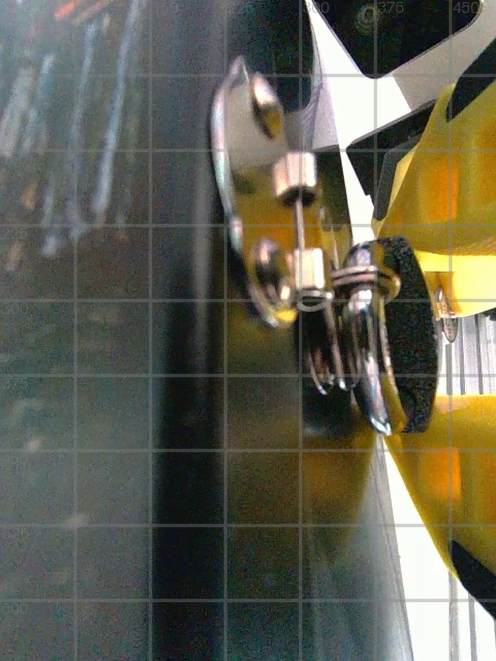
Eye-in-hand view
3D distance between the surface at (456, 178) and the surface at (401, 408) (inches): 1.5
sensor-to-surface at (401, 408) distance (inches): 2.5
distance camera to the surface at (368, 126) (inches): 17.5
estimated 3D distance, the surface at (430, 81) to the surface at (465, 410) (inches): 5.7
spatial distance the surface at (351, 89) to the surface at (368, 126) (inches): 1.9
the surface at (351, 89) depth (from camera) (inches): 17.8
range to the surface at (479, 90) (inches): 2.2
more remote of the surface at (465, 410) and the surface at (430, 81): surface at (430, 81)
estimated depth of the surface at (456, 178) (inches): 2.5
